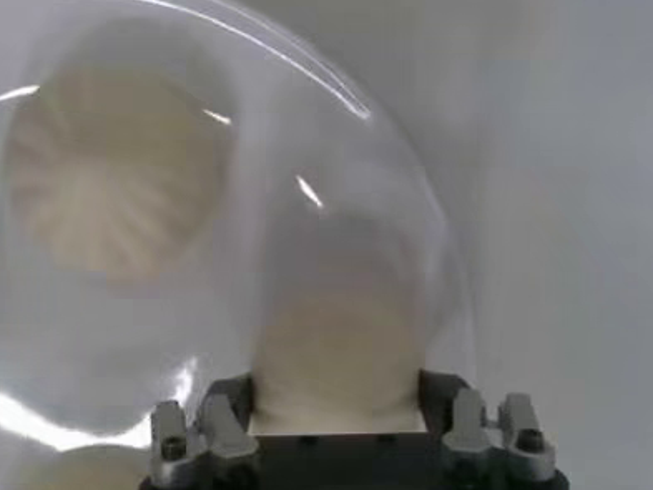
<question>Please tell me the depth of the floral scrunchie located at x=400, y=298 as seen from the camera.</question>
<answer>I can't answer that: there isn't a floral scrunchie in the photo.</answer>
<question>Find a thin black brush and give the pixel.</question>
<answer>I can't spot any thin black brush.</answer>
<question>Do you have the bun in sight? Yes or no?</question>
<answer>yes</answer>
